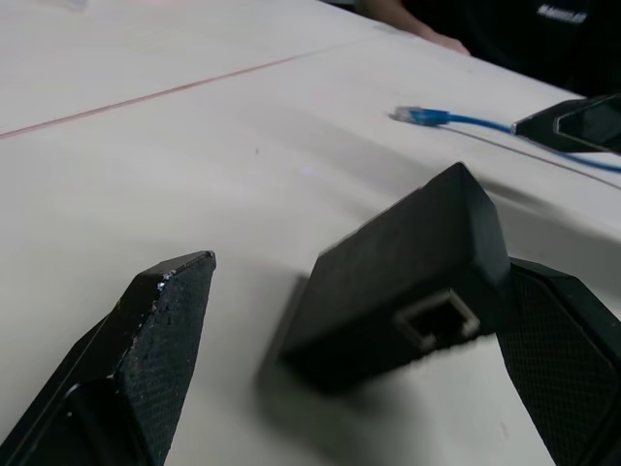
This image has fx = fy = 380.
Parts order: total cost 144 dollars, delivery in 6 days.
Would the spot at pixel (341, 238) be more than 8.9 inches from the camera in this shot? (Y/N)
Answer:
N.
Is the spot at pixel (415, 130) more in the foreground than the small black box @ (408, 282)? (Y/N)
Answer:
N.
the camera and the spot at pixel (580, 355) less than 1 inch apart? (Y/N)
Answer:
N.
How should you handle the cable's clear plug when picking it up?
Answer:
Gently, without crushing the plug
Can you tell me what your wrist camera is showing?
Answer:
A black block with a square opening is near black gripper fingers over a white table, with a blue cable and part of a person in the background.
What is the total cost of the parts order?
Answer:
144 dollars
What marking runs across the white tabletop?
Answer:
A thin reddish line runs across the white surface.
